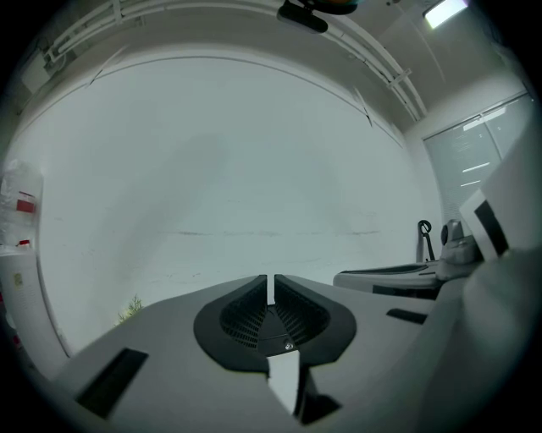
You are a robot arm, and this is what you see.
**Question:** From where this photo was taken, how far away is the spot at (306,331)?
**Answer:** ~6.5 cm.

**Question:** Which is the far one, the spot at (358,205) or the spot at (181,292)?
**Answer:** The spot at (358,205).

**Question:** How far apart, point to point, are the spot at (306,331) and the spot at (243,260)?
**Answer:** ~34.9 cm.

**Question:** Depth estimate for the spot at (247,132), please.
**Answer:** ~44.5 cm.

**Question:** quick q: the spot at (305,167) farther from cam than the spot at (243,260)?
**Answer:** Yes.

